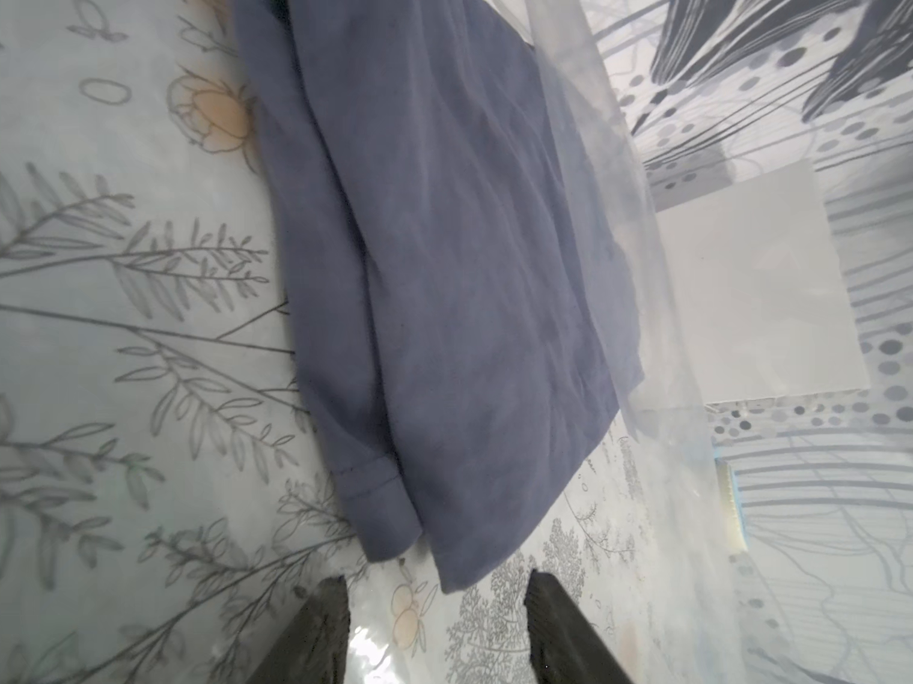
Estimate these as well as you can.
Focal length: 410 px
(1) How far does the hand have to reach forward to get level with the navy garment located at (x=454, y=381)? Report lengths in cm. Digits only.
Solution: 4.7
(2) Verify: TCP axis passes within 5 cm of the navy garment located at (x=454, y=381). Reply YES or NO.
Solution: YES
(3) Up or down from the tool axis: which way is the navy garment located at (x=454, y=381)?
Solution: up
